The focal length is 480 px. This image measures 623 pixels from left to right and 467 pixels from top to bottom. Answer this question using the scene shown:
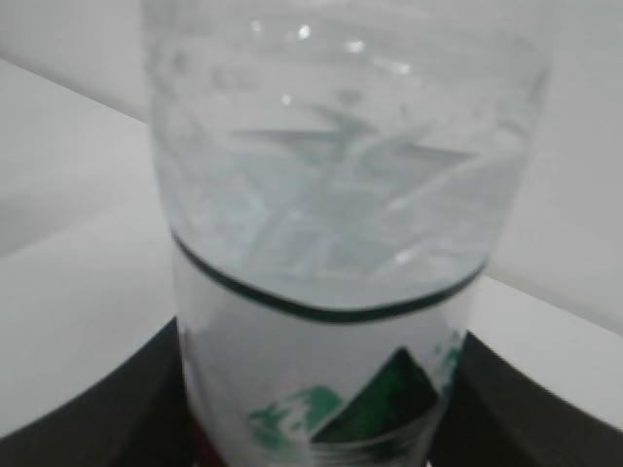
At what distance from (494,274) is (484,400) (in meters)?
0.380

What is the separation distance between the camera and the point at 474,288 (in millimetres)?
394

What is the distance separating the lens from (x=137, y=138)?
1.832 feet

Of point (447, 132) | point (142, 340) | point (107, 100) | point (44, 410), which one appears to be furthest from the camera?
point (107, 100)

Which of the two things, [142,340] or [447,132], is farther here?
[447,132]

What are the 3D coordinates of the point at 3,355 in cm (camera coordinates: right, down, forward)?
(-18.2, 8.2, 28.3)

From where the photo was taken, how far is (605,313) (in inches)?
15.27

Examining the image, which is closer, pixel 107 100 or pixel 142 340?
pixel 142 340

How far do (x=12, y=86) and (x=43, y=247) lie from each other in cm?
40.1

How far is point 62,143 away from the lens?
1.728 feet

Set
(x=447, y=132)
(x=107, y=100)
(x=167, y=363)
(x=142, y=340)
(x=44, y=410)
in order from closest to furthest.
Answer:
(x=167, y=363) → (x=44, y=410) → (x=142, y=340) → (x=447, y=132) → (x=107, y=100)

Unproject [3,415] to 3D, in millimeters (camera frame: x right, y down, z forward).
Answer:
(-162, 105, 251)

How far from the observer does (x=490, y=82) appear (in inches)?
13.62

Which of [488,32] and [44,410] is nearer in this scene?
[44,410]

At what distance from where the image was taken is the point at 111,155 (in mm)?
515

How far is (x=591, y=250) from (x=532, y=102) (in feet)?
0.413

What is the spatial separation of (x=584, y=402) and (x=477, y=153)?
183mm

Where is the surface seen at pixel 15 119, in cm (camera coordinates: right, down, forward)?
(-35.0, -11.4, 56.4)

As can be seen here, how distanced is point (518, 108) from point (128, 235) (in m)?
0.321

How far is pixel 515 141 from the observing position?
36.2 centimetres

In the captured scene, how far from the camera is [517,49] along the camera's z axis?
33.5cm

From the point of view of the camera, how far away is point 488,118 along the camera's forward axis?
35.5 centimetres

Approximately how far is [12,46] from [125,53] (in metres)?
0.261
